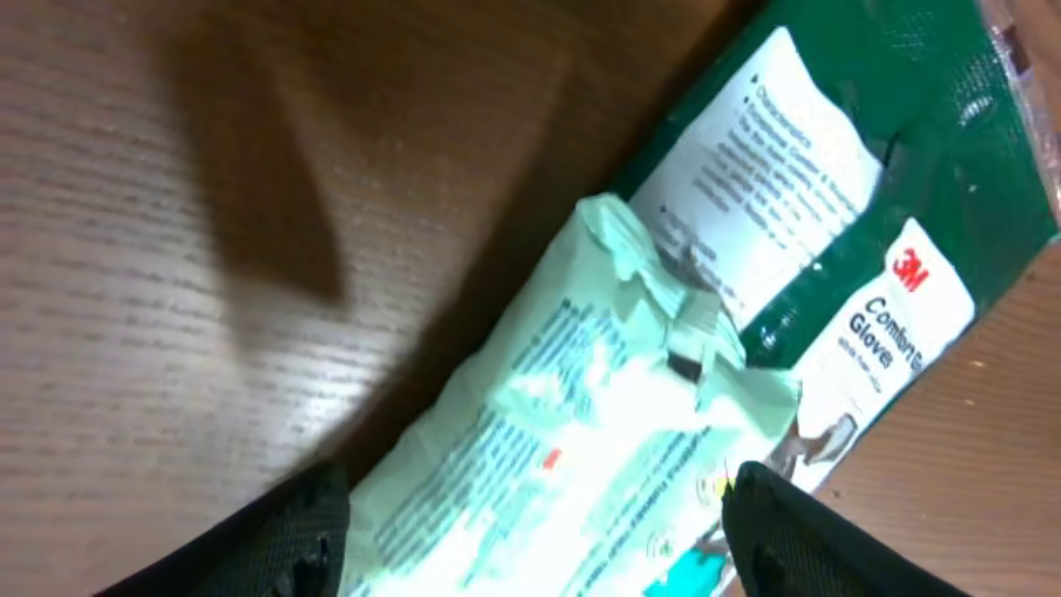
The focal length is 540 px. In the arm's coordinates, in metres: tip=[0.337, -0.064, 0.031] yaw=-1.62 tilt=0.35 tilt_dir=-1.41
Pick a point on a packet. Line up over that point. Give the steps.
Packet: pixel (838, 184)
Going straight down, the gripper lands at: (502, 434)
Gap right in the picture ≈ 0.089 m
Gap up in the picture ≈ 0.044 m
Picture right, in the arm's axes = (cos(yaw), sin(yaw)) = (cos(-1.62), sin(-1.62)) = (-0.049, -0.999)
Picture up, in the arm's axes = (-sin(yaw), cos(yaw)) = (0.999, -0.049)
Move = gap right × picture right + gap up × picture up = 0.089 × (-0.049, -0.999) + 0.044 × (0.999, -0.049) = (0.040, -0.091) m
Target = tip + move = (0.337, -0.064) + (0.040, -0.091) = (0.377, -0.155) m
Distance to move = √(0.040² + (-0.091)²) = 0.099 m
Lined up before moving (within 0.02 m)? 0.099 ≥ 0.02, so no
